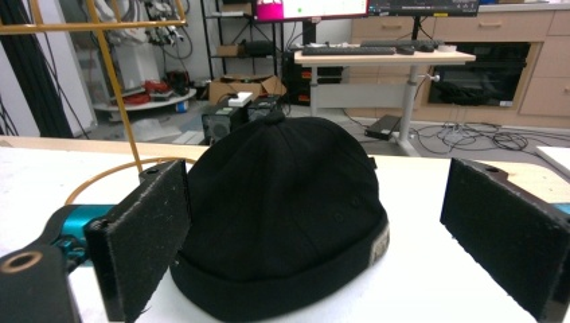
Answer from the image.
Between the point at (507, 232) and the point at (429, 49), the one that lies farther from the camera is the point at (429, 49).
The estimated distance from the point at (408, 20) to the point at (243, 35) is 1.8 m.
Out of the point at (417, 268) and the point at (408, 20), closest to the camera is the point at (417, 268).
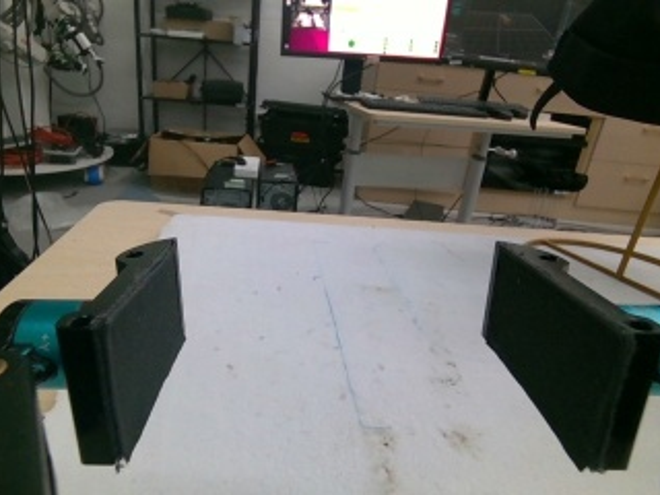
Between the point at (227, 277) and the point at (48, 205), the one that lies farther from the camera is the point at (48, 205).
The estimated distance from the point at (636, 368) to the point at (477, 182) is 2.1 m.
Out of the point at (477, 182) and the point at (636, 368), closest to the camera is the point at (636, 368).
